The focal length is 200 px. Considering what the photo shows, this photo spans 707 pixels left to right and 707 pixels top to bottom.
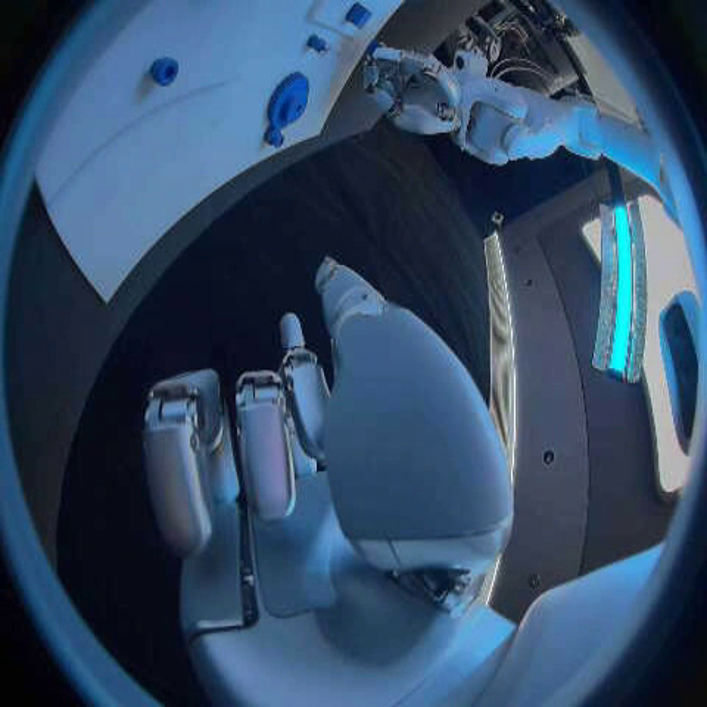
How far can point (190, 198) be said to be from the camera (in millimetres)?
140

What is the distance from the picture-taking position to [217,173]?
0.152m

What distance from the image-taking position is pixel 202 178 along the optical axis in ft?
0.453
